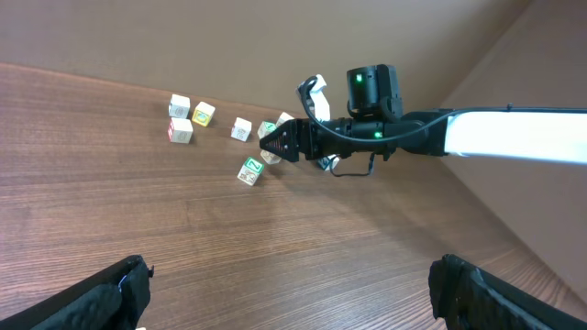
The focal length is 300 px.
Exercise: find the lateral displacement from the fingertips to the pale soccer-ball cube near 180,129. Measure in cm. Digits only. Positive means right. -18.2
Looking down the gripper's axis, how far ahead of the tips is the pale soccer-ball cube near 180,129, in cm? Digits only. 38.0
The green-faced cube near 251,170: left or right of the hand? left
20 cm forward along the gripper axis — would that still leave it short of the green-faced cube near 251,170? yes
